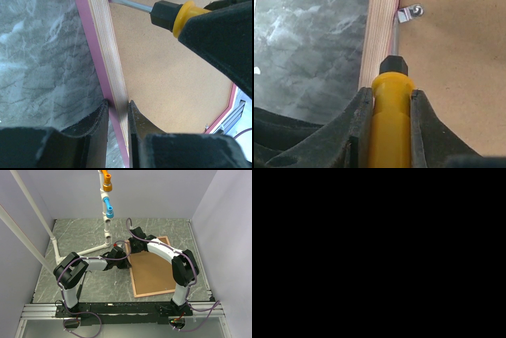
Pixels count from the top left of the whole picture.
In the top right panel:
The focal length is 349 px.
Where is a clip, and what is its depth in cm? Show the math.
Position in the image: (409, 13)
Opposite edges: (396, 18), (422, 7)
Span in the image = √((422 - 396)² + (18 - 7)²) = 28 px
Real span ≈ 1.6 cm
Depth = focal length × real span / span in the image = 349 × 1.6 / 28 = 19.9 cm
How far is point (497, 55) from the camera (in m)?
0.20
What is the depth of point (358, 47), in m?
0.23
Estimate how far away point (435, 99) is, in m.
0.22
